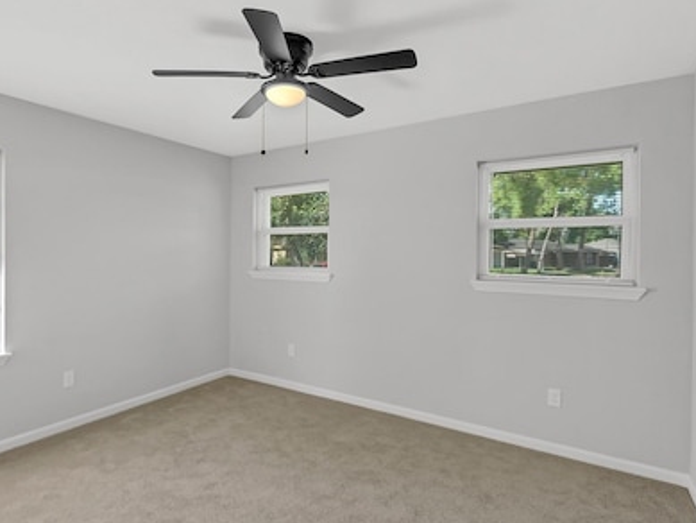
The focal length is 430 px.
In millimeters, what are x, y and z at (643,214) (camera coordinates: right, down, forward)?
(1811, -296, 2931)

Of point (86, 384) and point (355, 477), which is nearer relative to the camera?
point (355, 477)

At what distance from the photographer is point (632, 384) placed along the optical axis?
9.74ft

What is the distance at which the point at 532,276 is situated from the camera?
133 inches

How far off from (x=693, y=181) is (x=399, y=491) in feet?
8.17

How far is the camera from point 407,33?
215 centimetres

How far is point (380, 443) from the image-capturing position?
319cm

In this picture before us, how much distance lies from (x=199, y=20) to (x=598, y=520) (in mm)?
3189

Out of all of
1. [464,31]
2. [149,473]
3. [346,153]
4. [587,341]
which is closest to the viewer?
[464,31]

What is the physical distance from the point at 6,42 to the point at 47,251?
151 cm

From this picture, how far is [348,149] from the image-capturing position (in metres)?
3.96

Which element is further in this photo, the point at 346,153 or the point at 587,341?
the point at 346,153

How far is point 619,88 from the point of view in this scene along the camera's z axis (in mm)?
2985

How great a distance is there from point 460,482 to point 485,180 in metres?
2.16

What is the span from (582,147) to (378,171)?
4.91ft

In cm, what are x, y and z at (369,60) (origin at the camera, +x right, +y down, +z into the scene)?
(8, -86, 187)

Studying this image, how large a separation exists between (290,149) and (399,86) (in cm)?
173

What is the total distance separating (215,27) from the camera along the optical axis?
2.01m

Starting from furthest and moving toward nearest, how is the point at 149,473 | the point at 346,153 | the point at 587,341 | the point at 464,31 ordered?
the point at 346,153
the point at 587,341
the point at 149,473
the point at 464,31

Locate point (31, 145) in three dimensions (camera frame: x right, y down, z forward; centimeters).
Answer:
(-232, -84, 288)

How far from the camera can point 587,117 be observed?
3.08 metres

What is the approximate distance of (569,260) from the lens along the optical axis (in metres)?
3.27

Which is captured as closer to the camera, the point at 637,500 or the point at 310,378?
the point at 637,500
